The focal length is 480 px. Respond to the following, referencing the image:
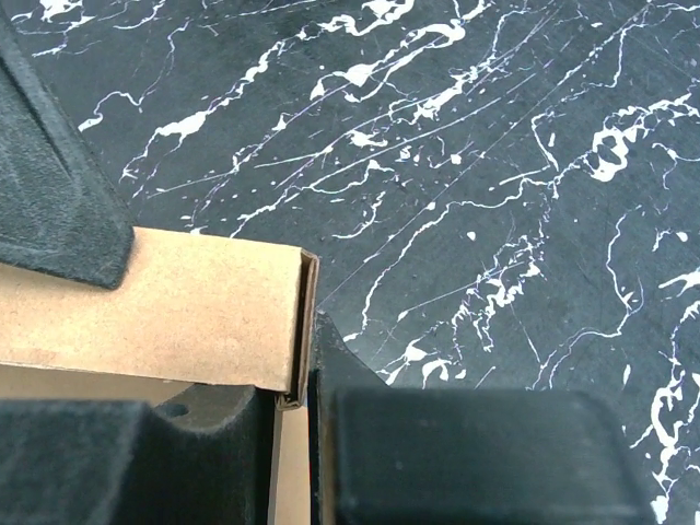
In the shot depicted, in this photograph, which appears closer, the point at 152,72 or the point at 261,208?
the point at 261,208

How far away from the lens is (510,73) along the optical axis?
0.310 metres

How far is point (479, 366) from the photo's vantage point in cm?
23.3

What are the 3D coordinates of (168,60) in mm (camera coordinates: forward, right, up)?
(276, -108, 120)

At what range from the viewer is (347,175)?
0.863 feet

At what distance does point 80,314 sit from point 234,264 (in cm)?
3.1

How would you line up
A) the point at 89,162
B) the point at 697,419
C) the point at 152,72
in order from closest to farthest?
the point at 89,162, the point at 697,419, the point at 152,72

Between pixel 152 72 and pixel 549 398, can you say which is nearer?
pixel 549 398

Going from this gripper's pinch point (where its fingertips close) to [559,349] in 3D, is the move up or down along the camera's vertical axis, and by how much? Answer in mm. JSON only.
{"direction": "down", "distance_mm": 24}

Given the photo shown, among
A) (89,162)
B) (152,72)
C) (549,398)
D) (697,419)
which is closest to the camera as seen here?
(549,398)

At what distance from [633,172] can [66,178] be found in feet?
1.012

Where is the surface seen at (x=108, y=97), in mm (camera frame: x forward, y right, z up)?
(260, -137, 93)

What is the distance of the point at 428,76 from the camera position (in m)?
0.300

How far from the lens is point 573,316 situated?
25.1 cm

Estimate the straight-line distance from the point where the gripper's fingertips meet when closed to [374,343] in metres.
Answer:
0.088

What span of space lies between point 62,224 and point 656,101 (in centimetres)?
35.9

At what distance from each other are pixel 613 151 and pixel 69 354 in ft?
1.022

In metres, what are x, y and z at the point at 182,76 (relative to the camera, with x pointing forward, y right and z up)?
(0.273, -0.099, 0.110)

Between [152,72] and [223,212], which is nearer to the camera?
[223,212]

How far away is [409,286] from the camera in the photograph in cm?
24.3

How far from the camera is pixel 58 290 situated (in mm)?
88

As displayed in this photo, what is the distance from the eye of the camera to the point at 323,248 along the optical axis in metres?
0.244

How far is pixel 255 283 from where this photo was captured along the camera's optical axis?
0.093 metres

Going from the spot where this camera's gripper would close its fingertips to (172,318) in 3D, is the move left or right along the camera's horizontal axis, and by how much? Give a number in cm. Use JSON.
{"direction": "left", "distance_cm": 1.7}

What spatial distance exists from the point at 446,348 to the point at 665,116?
0.222 metres

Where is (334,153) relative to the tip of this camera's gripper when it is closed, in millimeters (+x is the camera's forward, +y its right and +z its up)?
(119, 8, 80)

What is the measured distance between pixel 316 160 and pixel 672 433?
0.735ft
